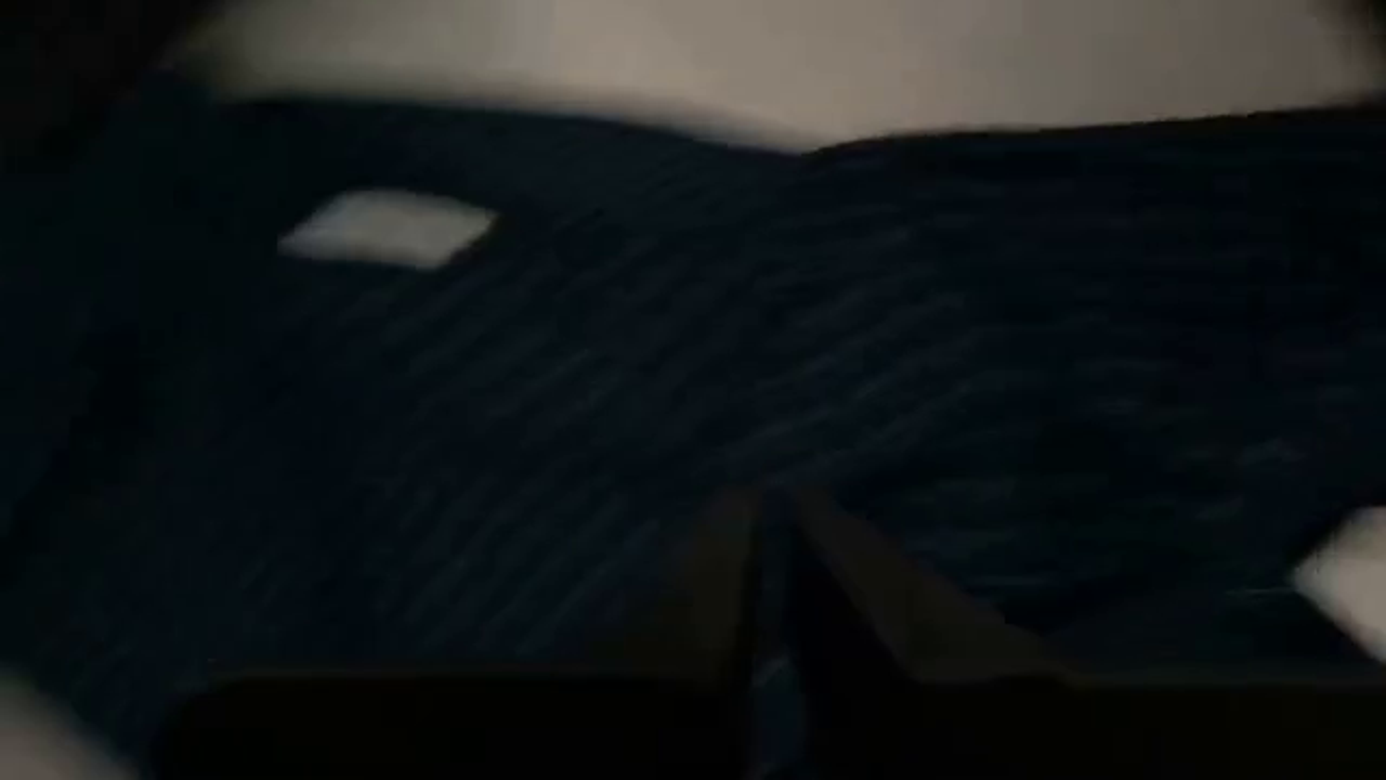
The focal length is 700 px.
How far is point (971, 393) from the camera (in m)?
0.245
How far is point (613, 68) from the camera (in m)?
0.290
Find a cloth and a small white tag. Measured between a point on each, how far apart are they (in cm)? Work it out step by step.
Cloth: at (358, 464), depth ≈ 30.0 cm
Small white tag: at (386, 226), depth ≈ 30.9 cm
Gap across the image ≈ 10.5 cm
Depth gap = 30.9 - 30.0 = 0.9 cm
Distance = √(gap across the image² + depth gap²) = √(10.5² + 0.9²) = 10.5 cm
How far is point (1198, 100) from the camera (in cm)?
23.7
